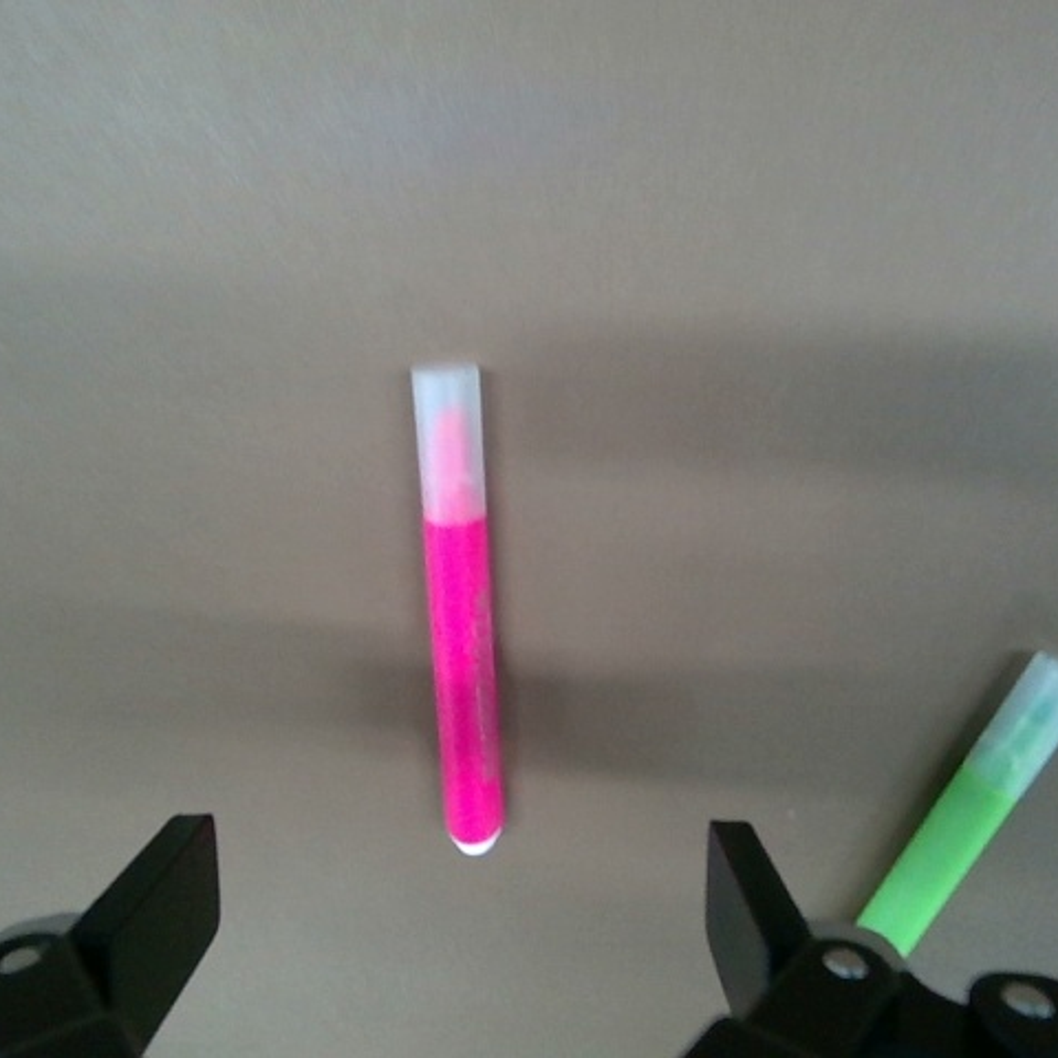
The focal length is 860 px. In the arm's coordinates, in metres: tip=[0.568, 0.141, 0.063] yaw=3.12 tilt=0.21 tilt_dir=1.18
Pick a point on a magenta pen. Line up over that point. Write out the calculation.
Magenta pen: at (457, 660)
Spot straight below the gripper: (501, 689)
Offset right in the picture ≈ -0.010 m
Offset up in the picture ≈ 0.011 m
Picture right, in the arm's axes = (cos(yaw), sin(yaw)) = (cos(3.12), sin(3.12)) = (-1.000, 0.022)
Picture up, in the arm's axes = (-sin(yaw), cos(yaw)) = (-0.022, -1.000)
Move = offset right × picture right + offset up × picture up = -0.010 × (-1.000, 0.022) + 0.011 × (-0.022, -1.000) = (0.010, -0.011) m
Goal = tip + move = (0.568, 0.141) + (0.010, -0.011) = (0.578, 0.130) m
Distance to move = √(0.010² + (-0.011)²) = 0.015 m
Lined up before moving (within 0.02 m)? 0.015 < 0.02, so yes
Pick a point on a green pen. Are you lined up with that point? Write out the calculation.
Green pen: at (975, 805)
Spot straight below the gripper: (501, 689)
Offset right in the picture ≈ 0.124 m
Offset up in the picture ≈ -0.029 m
Picture right, in the arm's axes = (cos(yaw), sin(yaw)) = (cos(3.12), sin(3.12)) = (-1.000, 0.022)
Picture up, in the arm's axes = (-sin(yaw), cos(yaw)) = (-0.022, -1.000)
Move = offset right × picture right + offset up × picture up = 0.124 × (-1.000, 0.022) + (-0.029) × (-0.022, -1.000) = (-0.123, 0.032) m
Goal = tip + move = (0.568, 0.141) + (-0.123, 0.032) = (0.445, 0.173) m
Distance to move = √((-0.123)² + 0.032²) = 0.127 m
Lined up (within 0.02 m)? 0.127 ≥ 0.02, so no
